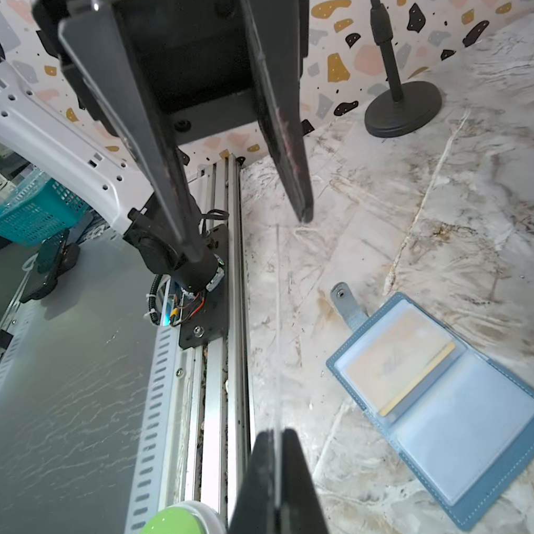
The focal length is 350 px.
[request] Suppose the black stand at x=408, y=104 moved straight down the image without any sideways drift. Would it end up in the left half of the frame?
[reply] No
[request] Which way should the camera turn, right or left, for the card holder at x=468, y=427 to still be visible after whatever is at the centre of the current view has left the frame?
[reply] Right
